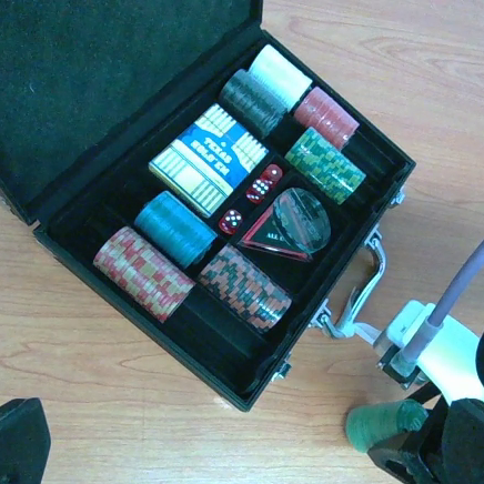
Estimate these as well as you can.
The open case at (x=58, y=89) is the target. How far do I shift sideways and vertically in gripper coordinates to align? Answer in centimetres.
It's 11.9 centimetres left and 6.0 centimetres up in the gripper's frame.

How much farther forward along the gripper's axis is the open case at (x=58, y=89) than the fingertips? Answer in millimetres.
222 millimetres from the fingertips.

